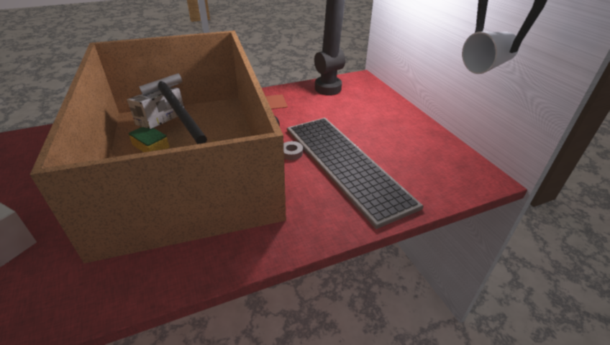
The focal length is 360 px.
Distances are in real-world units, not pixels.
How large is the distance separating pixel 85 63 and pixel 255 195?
0.568 meters

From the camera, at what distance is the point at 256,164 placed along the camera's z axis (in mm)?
668

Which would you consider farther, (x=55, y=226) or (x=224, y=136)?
(x=224, y=136)

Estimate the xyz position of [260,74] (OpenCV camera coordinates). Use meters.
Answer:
(-0.352, -0.770, 2.826)

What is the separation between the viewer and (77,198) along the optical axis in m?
0.601

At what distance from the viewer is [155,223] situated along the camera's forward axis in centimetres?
68.1

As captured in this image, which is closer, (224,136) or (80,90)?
(80,90)

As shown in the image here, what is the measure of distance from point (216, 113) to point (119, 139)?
0.939 ft

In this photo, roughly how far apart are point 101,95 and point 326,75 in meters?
0.676

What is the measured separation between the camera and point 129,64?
1.049 meters

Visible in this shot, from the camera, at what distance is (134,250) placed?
70.8 cm

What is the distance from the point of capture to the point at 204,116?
1.116 m

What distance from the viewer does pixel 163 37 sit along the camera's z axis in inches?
40.73

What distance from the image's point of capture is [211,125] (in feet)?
3.535

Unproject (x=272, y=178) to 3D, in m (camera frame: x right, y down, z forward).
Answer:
(-0.062, 0.012, 0.700)

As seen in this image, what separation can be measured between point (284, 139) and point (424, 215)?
43.8 centimetres

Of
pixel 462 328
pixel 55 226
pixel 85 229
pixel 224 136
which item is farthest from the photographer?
pixel 462 328

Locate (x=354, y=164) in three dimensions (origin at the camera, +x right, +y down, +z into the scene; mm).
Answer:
(126, -19, 911)

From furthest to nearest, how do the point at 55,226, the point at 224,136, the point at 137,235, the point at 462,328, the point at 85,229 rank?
the point at 462,328, the point at 224,136, the point at 55,226, the point at 137,235, the point at 85,229

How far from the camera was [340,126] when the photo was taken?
108.4 centimetres

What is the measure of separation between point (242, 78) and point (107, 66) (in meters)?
0.394

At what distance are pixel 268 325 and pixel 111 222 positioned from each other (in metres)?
0.759

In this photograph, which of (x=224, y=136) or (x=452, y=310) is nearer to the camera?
(x=224, y=136)
